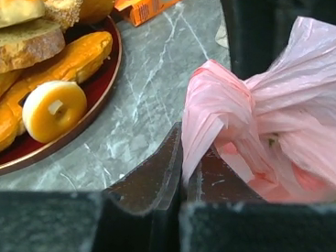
Please find the distance between the knot at (227, 109) and the gripper's fingertips. Tell me briefly.
Answer:
The fingertips are 0.040 m from the knot at (227, 109).
